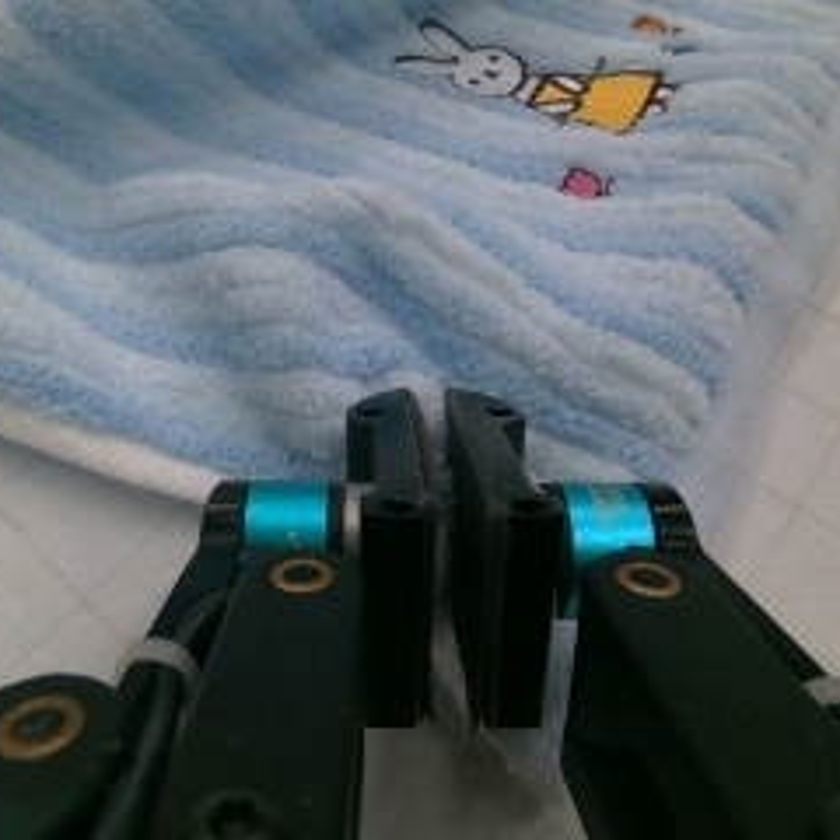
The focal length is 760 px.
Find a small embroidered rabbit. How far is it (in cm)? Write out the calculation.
Location: (603, 99)
Endpoints: (426, 56), (662, 108)
Span in the image = sqrt((662 - 426)**2 + (108 - 56)**2) = 242 px
Real span ~ 5.2 cm
Distance from the camera = focal length * real span / span in the image = 760 * 5.2 / 242 = 16.3 cm
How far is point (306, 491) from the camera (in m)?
0.082
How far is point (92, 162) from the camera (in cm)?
14.0
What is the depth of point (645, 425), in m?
0.102
